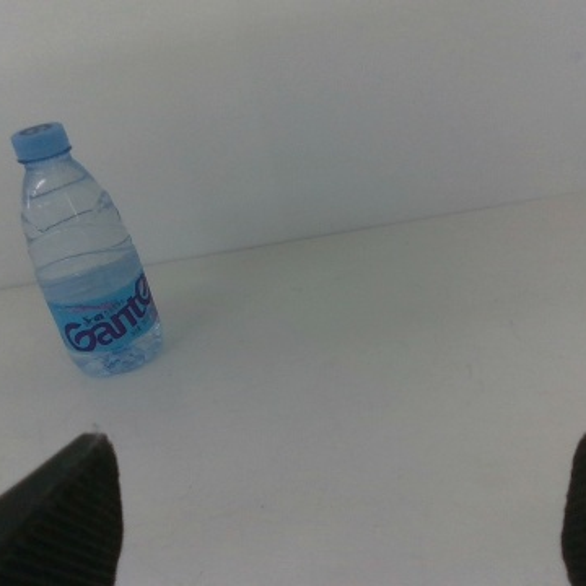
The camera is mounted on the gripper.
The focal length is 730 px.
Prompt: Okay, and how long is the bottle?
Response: 16.7 cm

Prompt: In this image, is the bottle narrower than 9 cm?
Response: yes

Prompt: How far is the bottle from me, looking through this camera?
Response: 47.1 cm

